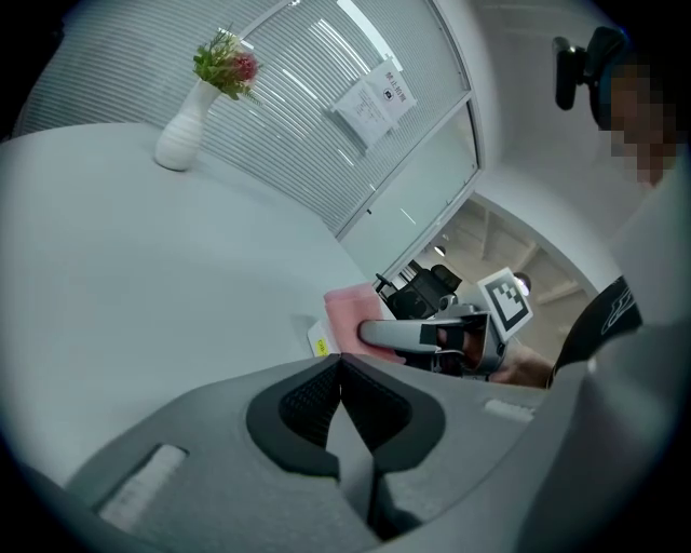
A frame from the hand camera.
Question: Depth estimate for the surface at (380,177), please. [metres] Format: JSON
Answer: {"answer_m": 1.047}

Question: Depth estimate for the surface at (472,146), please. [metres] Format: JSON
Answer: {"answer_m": 1.256}

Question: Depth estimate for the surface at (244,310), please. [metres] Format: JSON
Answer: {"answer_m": 0.160}

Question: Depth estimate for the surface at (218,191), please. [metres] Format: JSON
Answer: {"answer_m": 0.313}

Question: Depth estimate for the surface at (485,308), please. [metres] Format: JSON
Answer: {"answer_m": 0.131}

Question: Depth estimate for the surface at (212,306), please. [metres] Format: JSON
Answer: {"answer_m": 0.134}

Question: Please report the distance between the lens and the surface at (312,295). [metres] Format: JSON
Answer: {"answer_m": 0.276}

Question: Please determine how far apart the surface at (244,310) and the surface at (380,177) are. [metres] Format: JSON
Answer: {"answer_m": 1.201}

